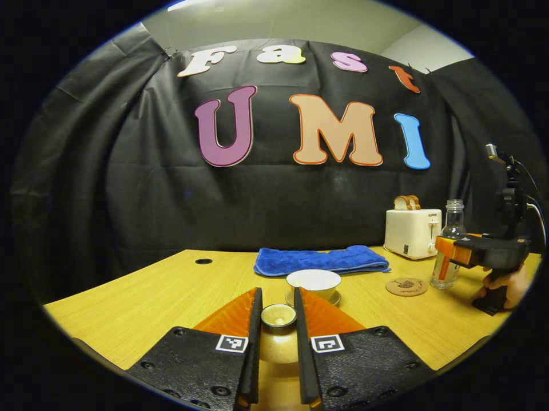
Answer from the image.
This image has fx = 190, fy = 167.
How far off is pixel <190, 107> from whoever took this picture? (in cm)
59.3 centimetres
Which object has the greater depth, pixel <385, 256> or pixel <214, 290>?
pixel <385, 256>
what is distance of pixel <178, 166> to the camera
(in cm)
61.2 centimetres
